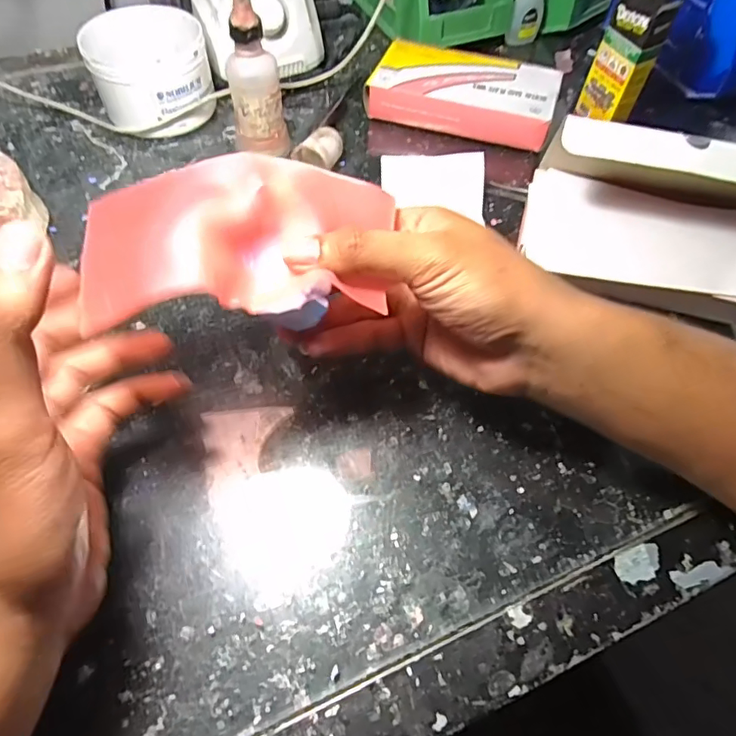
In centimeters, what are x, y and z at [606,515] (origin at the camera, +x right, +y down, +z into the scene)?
(12.4, 7.7, 26.6)

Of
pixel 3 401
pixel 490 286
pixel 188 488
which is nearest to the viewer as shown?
pixel 3 401

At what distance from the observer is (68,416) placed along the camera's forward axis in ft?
0.76

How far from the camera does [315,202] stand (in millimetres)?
233

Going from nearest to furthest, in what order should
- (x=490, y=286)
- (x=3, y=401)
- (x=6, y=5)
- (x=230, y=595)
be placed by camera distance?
(x=3, y=401), (x=490, y=286), (x=230, y=595), (x=6, y=5)

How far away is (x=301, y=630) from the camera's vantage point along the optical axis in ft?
0.76

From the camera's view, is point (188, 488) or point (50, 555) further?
point (188, 488)

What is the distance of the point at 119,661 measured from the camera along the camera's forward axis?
22.5 cm

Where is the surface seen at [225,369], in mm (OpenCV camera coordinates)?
(-85, 1, 305)

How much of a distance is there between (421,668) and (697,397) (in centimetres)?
16.8

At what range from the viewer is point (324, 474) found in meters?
0.27

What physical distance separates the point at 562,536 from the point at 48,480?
0.23 metres

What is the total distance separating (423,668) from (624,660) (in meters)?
0.90

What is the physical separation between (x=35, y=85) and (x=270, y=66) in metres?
0.25

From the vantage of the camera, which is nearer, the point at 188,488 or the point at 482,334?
the point at 482,334

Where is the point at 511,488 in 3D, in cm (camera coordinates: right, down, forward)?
(7.7, 6.4, 27.3)

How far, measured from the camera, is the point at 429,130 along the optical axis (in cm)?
43.7

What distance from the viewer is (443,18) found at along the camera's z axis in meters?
0.47

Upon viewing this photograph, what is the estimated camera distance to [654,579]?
9.86 inches

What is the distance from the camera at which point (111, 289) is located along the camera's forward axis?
0.630 ft

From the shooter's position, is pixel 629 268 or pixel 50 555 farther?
pixel 629 268

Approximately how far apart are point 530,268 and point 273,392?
6.19 inches

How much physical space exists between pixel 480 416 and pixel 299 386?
107 millimetres
